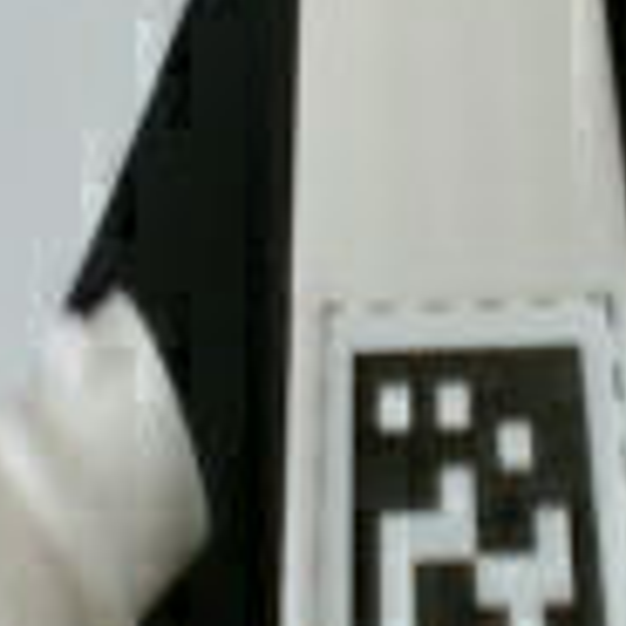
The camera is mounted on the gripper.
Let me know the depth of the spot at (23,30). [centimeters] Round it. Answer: That's 19 cm.
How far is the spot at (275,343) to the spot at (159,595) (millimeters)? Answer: Looks like 29 mm.
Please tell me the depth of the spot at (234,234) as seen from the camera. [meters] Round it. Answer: Its depth is about 0.17 m.
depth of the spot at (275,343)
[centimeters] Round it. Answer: Approximately 16 cm.
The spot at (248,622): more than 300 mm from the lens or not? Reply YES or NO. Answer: NO
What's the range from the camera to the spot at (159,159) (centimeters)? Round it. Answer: The depth is 18 cm.
